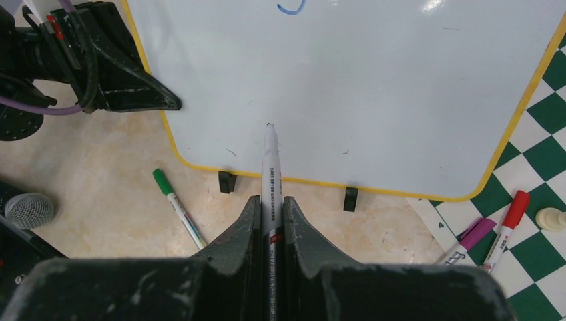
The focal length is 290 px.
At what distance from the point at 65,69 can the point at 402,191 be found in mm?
372

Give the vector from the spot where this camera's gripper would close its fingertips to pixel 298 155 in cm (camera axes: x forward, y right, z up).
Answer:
(17.0, 2.0, 2.8)

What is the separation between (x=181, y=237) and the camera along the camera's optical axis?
37.7cm

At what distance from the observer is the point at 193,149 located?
354 mm

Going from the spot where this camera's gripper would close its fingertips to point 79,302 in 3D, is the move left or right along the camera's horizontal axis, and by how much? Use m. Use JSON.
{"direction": "left", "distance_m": 0.018}

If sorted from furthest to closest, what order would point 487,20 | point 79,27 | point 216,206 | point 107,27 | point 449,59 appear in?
point 216,206 → point 107,27 → point 79,27 → point 449,59 → point 487,20

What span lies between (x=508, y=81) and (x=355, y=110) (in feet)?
0.393

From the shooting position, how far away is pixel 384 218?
0.330 metres

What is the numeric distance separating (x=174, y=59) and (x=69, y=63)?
0.346 ft

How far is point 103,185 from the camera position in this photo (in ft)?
1.379

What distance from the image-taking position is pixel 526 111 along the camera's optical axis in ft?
1.053

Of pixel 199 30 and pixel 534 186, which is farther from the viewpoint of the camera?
pixel 534 186

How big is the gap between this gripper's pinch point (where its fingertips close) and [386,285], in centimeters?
11.8

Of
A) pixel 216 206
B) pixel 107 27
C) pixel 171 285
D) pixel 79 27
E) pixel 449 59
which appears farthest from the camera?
pixel 216 206

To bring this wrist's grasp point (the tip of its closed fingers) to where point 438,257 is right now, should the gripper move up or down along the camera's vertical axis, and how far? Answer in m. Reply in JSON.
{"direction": "down", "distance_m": 0.082}

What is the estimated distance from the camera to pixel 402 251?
0.318 metres

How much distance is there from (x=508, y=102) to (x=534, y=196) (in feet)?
0.452

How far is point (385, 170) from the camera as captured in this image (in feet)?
0.993

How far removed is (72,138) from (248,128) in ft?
1.073

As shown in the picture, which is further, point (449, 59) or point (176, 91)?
point (176, 91)

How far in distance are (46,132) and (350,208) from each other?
49.4 cm

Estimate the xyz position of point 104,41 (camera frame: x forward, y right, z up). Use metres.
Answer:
(0.282, -0.177, 0.120)

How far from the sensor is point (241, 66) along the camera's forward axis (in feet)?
0.893

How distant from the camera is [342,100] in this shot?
0.877 feet

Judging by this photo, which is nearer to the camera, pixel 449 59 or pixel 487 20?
pixel 487 20

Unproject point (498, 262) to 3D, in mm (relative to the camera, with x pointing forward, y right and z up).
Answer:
(291, 219, -102)

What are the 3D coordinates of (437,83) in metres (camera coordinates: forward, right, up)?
(0.237, 0.128, 0.066)
